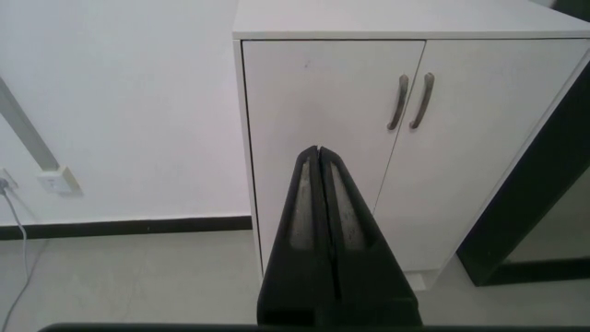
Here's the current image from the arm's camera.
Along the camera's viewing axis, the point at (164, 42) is 68.0 cm out.
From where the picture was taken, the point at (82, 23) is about 64.4 cm away.
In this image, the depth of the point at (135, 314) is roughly 91.8 cm.
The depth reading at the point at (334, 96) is 46.8 cm.
